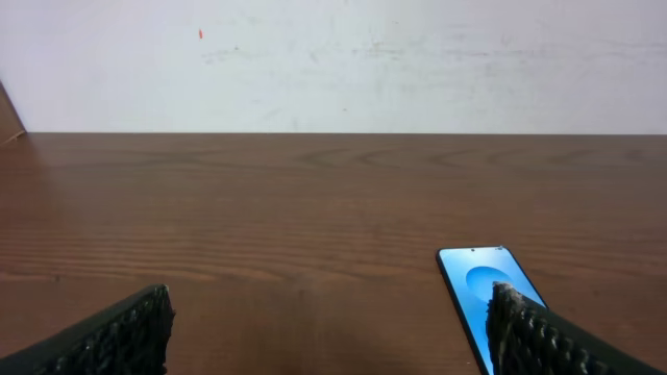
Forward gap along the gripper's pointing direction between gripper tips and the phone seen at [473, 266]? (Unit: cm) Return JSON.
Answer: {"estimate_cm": 18.5}
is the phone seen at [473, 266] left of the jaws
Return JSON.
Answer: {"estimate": false}
